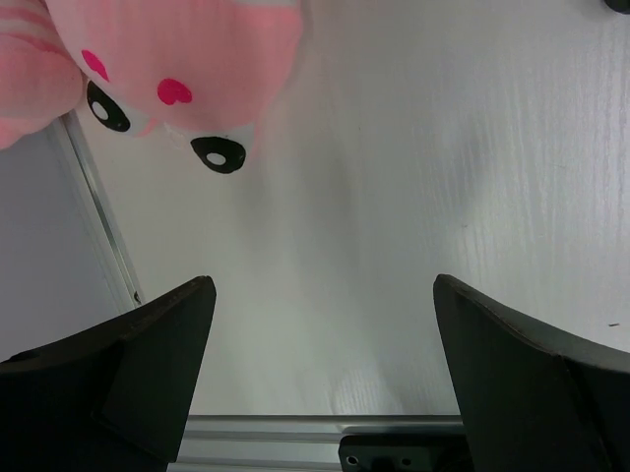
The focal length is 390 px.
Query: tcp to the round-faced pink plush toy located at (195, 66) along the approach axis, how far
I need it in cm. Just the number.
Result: 7.0
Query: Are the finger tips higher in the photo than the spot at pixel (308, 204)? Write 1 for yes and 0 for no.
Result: 0
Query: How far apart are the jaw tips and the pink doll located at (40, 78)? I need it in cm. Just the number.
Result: 18.1
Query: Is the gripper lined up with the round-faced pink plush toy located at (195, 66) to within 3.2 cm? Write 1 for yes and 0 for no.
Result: 0
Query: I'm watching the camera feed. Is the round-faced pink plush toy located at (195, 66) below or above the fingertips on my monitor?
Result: above
